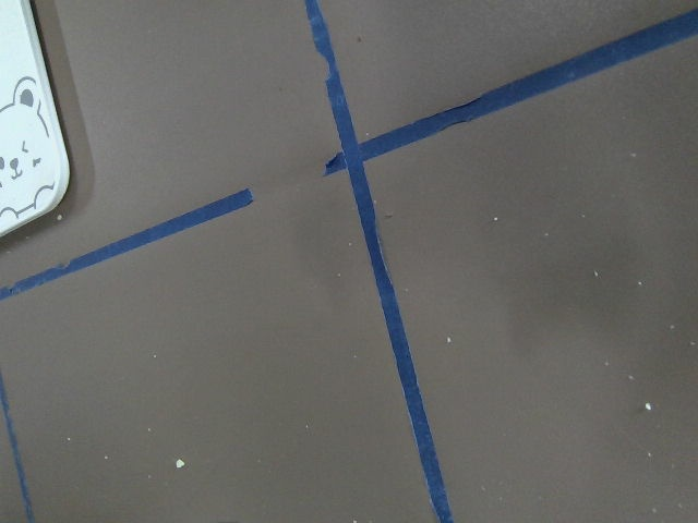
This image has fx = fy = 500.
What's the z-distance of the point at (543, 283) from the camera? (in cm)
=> Roughly 23 centimetres.
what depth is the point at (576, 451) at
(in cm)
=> It's 23 centimetres away.
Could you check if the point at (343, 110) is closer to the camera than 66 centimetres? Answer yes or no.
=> yes
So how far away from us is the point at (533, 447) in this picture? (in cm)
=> 24 centimetres or so.
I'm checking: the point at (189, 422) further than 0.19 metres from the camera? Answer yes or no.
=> yes
